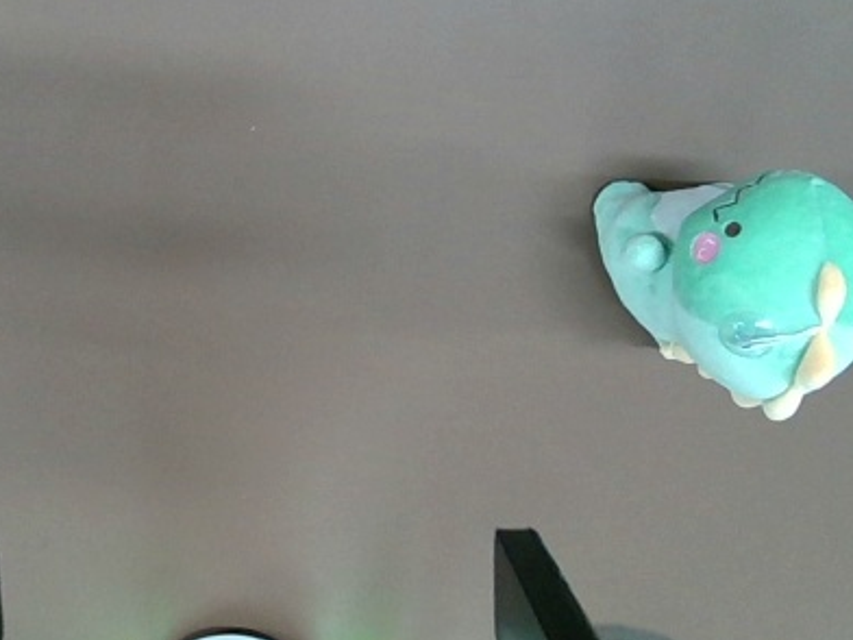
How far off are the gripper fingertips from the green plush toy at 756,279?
The fingertips are 14.1 inches from the green plush toy at 756,279.
